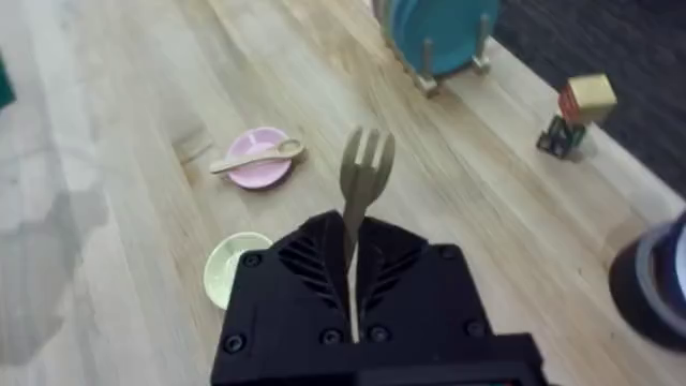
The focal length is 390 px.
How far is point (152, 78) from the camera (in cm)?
52.4
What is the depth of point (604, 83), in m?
0.320
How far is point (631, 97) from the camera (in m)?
1.263
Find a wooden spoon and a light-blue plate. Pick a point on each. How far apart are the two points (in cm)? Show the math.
Wooden spoon: at (289, 148), depth ~ 43.4 cm
Light-blue plate: at (444, 20), depth ~ 39.2 cm
Offset in the image plane ~ 20.2 cm
Depth offset = 43.4 - 39.2 = 4.2 cm
Total distance = sqrt(offset in the image plane**2 + depth offset**2) = sqrt(20.2**2 + 4.2**2) = 20.6 cm
